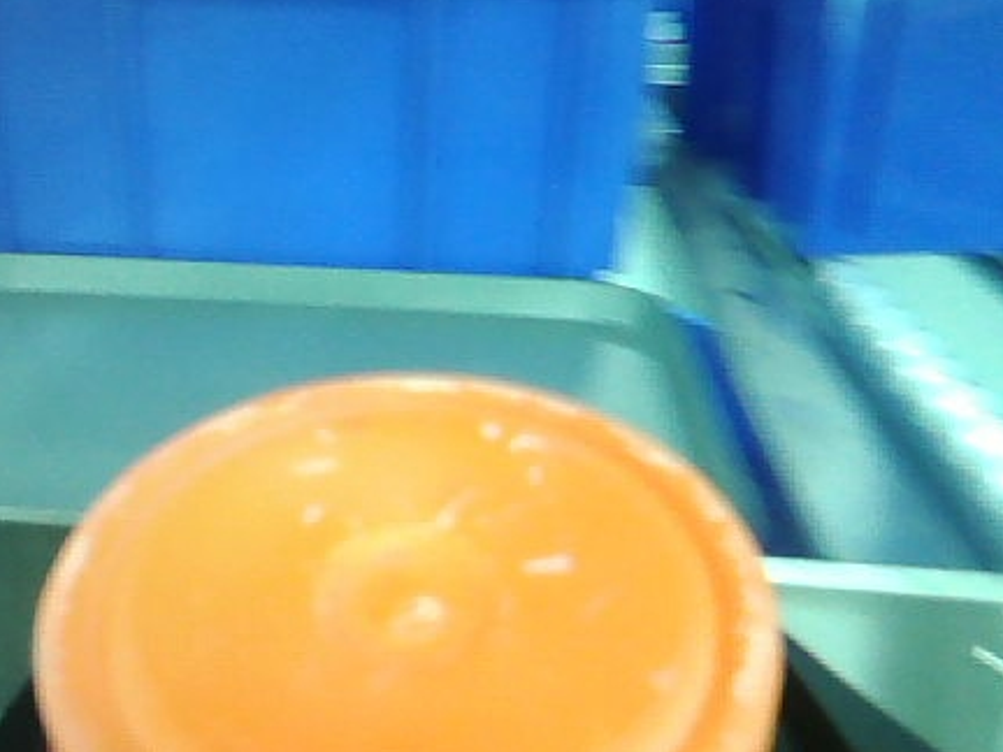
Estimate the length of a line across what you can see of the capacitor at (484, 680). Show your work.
Real size ≈ 5.2 cm
Opposite edges: (35, 680), (783, 680)
Size in pixels = 783 - 35 = 748 px
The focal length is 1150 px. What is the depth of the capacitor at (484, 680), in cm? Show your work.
Distance = focal length * real size / size in pixels = 1150 * 5.2 / 748 = 8.0 cm
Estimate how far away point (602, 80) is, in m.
0.485
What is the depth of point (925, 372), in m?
0.433
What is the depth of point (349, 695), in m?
0.074
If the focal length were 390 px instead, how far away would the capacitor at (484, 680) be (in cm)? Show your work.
Distance = focal length * real size / size in pixels = 390 * 5.2 / 748 = 2.7 cm
